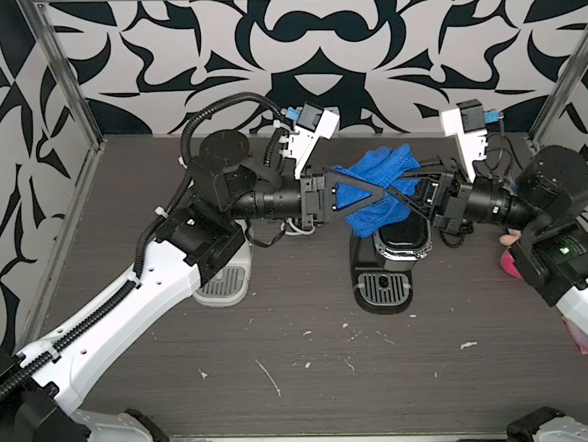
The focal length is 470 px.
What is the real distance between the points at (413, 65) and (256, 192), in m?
0.686
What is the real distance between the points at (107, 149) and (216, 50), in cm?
39.5
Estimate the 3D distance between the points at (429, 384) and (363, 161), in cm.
49.7
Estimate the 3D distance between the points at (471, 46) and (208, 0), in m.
0.595
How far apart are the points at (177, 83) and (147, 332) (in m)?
0.753
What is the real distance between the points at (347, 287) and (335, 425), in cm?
25.8
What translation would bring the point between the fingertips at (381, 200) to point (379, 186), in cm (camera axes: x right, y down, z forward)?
-0.5, -1.9, -1.3
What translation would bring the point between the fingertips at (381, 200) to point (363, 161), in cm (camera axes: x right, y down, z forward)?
-2.4, -4.9, -1.4
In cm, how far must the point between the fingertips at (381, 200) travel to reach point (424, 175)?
6.5
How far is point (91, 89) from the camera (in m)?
1.135
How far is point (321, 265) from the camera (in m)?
0.984
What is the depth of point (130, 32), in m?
1.024
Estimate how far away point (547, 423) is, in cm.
65.7
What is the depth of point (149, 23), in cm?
100.8
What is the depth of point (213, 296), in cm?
91.9
